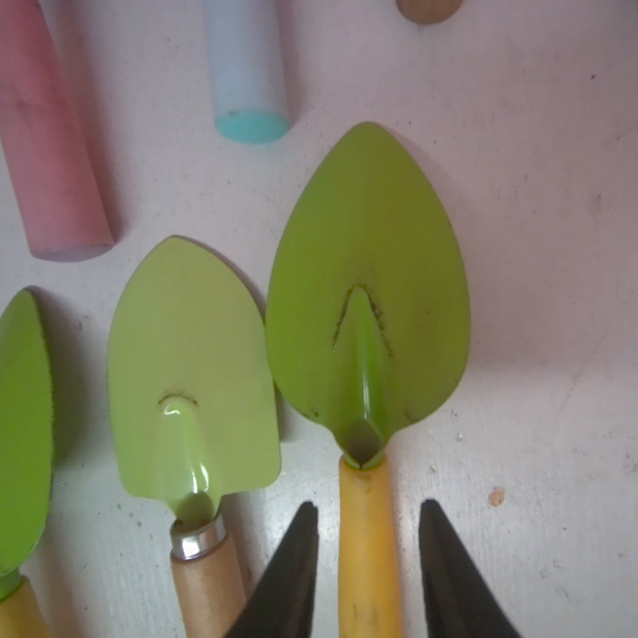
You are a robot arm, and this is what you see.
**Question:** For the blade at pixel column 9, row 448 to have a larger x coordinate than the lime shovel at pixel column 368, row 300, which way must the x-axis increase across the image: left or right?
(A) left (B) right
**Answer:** (A) left

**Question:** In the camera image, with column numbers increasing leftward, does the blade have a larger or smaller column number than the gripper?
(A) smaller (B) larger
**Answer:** (B) larger

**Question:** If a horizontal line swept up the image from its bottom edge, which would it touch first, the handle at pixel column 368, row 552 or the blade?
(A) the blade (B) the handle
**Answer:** (B) the handle

